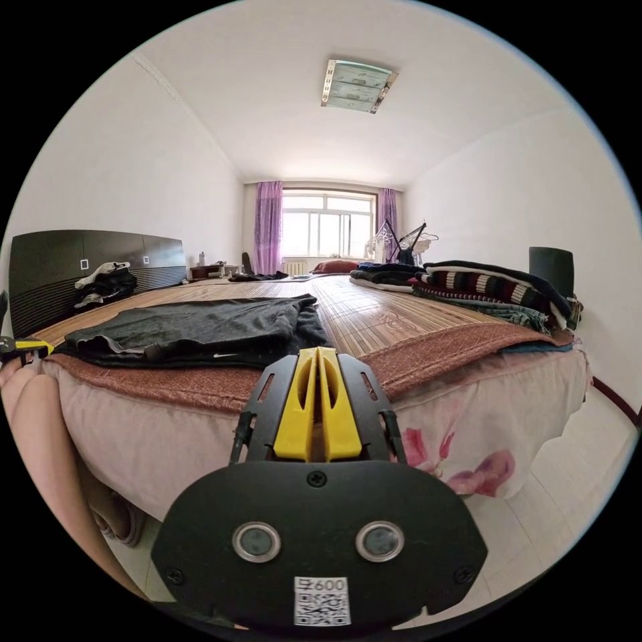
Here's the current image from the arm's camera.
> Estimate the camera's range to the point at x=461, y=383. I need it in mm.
roughly 154 millimetres
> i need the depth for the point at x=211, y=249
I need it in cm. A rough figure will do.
roughly 283 centimetres
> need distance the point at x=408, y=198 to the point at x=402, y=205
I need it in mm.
roughly 288 millimetres
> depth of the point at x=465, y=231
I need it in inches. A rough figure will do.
roughly 87 inches
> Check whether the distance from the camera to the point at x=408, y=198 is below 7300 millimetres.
yep
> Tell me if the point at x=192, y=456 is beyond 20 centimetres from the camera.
nope
